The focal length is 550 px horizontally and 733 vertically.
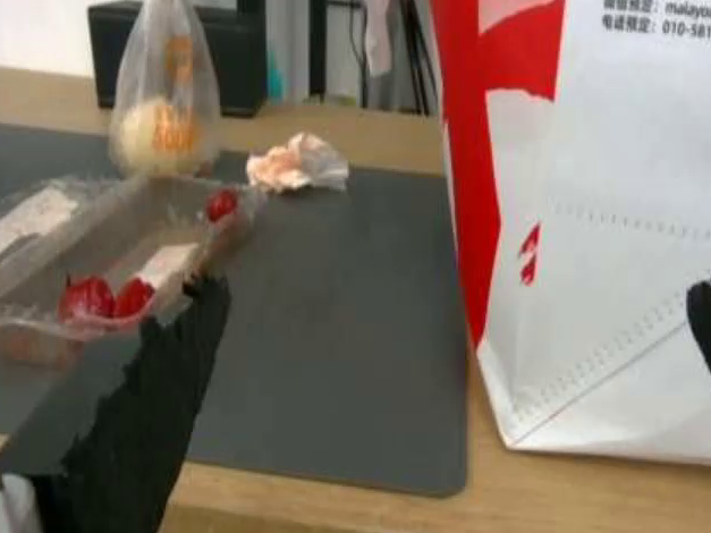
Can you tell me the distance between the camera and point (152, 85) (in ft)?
1.811

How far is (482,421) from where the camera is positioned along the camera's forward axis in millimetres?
295

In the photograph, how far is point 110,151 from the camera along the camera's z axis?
1.987 ft

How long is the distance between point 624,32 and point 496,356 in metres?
0.130

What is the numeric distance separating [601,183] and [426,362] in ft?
0.465

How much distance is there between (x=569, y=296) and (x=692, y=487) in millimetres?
97

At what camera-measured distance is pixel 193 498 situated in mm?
261

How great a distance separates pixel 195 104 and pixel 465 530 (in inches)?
17.92

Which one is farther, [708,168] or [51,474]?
[708,168]

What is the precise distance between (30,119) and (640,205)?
69.5 centimetres

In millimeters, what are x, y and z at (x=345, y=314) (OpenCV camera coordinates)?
(-6, 26, 388)

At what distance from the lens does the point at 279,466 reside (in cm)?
27.3

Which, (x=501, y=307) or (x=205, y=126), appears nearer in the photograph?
(x=501, y=307)

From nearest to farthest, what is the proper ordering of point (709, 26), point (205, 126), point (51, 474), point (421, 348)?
point (51, 474), point (709, 26), point (421, 348), point (205, 126)

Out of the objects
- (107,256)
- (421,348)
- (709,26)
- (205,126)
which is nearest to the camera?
(709,26)

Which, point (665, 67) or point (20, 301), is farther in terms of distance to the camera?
point (20, 301)

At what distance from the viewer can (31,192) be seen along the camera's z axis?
495 millimetres

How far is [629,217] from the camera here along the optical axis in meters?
0.235

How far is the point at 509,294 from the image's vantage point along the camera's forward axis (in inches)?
10.41

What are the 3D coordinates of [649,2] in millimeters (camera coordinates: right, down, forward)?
(121, -82, 219)

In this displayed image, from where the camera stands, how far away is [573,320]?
0.251 metres

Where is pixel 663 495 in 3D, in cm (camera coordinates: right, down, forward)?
(15.0, 8.3, 25.0)

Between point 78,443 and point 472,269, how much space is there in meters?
0.243
